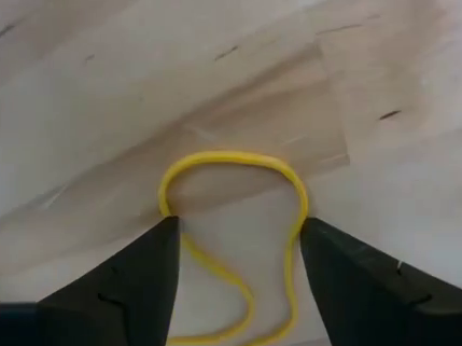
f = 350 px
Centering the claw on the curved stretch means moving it 0.7 centimetres to the left and 2.4 centimetres up.
